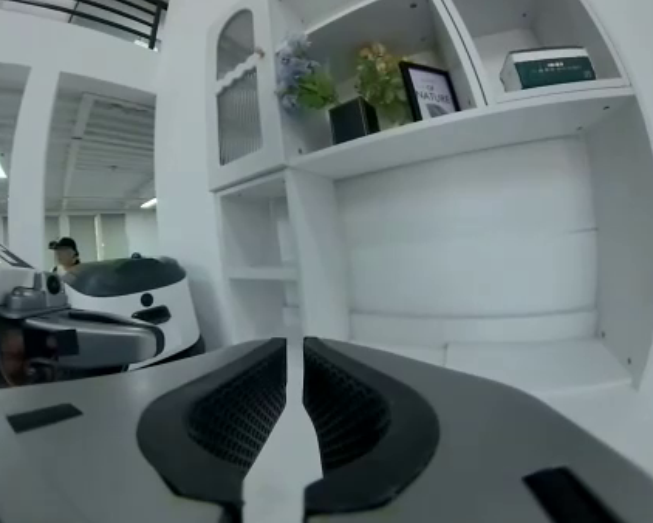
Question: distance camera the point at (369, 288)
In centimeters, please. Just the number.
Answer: 72.5

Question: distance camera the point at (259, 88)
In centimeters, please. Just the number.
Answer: 47.0

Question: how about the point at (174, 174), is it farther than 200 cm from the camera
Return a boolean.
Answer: false

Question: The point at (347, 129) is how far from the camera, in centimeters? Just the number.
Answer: 46.8

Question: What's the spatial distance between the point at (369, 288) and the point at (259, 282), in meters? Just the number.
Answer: 0.358

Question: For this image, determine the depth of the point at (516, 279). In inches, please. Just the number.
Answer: 20.5

